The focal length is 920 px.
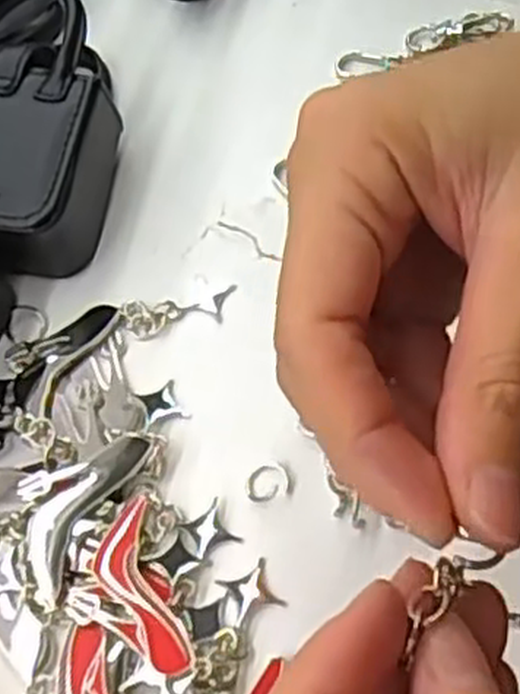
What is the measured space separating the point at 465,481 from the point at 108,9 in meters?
0.278

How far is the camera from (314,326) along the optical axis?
0.546 ft

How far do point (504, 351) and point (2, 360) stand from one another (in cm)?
18.1

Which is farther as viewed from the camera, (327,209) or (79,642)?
(79,642)

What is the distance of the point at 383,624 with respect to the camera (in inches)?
6.21

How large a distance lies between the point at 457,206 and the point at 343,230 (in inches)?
0.94

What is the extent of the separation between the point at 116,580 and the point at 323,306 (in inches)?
4.89

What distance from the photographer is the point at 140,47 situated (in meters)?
0.356

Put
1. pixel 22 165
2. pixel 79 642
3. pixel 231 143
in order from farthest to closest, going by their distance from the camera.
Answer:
pixel 231 143, pixel 22 165, pixel 79 642

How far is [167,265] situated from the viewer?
30.9cm

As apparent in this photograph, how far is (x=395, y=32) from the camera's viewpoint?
34.6cm

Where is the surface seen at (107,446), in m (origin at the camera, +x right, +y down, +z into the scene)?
(-0.043, 0.027, 0.275)

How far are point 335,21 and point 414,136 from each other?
207 millimetres

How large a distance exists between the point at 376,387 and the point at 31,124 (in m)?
0.178

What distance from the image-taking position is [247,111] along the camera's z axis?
33.6cm

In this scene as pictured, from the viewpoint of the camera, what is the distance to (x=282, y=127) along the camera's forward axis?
0.329m

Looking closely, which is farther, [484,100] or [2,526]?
[2,526]

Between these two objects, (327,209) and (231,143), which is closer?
(327,209)

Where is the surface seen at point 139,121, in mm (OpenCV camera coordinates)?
(-45, -84, 339)

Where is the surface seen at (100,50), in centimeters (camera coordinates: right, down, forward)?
(-6.3, -11.7, 35.4)

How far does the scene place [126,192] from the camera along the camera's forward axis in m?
0.326

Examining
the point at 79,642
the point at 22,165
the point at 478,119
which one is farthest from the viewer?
the point at 22,165

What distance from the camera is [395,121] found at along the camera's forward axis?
0.167 meters
